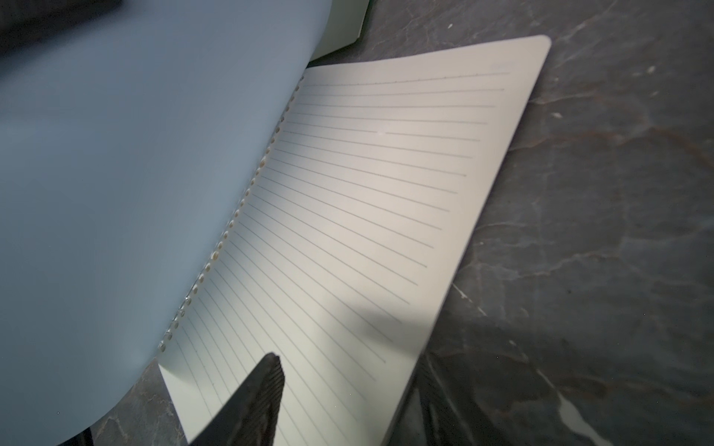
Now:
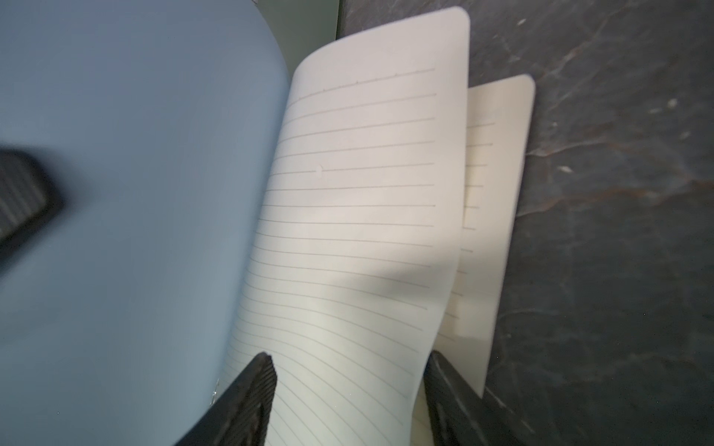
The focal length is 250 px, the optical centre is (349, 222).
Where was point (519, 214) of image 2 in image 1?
[511, 149]
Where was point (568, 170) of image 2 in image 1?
[559, 115]
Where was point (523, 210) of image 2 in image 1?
[515, 145]
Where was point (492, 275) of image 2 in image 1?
[478, 194]
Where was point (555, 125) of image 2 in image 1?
[556, 80]
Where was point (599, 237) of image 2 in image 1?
[571, 168]
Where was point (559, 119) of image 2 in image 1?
[561, 76]
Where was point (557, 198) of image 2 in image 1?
[545, 137]
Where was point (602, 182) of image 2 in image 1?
[584, 126]
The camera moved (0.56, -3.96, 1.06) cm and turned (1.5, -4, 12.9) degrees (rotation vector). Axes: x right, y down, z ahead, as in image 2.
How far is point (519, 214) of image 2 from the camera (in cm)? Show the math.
In image 1: (511, 149)
Lens distortion: small
With the camera's turn undone = (511, 149) rotated by (-1.5, 4, -12.9) degrees = (514, 115)
Parallax in y = 115 - 214 = -99 px
Pixels from centre = 115 - 222 = -107 px
Depth = (focal length * move down - pixels from centre * move ahead) / parallax = (250 * (-3.96) - (-107) * 1.06) / (-99) = (-990 - (-113.42)) / (-99) = -876.58 / (-99) = 8.9 cm
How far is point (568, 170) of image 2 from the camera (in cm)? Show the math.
In image 1: (559, 115)
Lens distortion: small, but non-square pixels can throw off triangulation
Depth by eye ~ 8.6 cm
